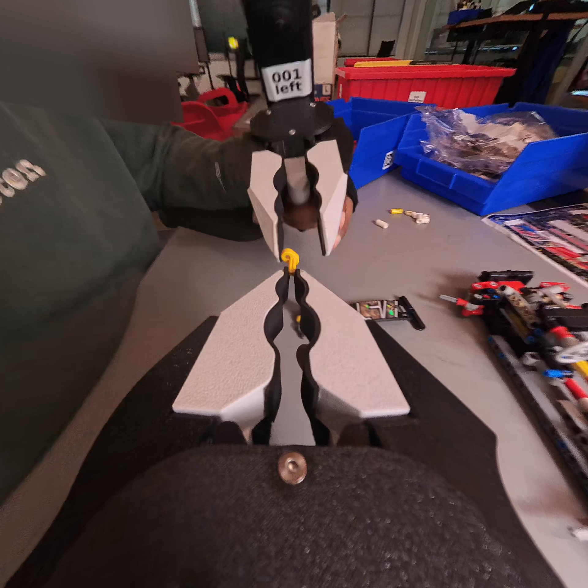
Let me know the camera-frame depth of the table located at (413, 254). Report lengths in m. About 0.313 m.
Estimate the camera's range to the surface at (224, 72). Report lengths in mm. About 4163 mm.
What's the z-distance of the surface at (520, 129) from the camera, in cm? About 41.1 cm.
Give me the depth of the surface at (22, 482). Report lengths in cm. About 15.1 cm.
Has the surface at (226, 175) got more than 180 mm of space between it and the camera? Yes.
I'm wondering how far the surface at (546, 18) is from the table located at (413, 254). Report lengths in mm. About 3340 mm.
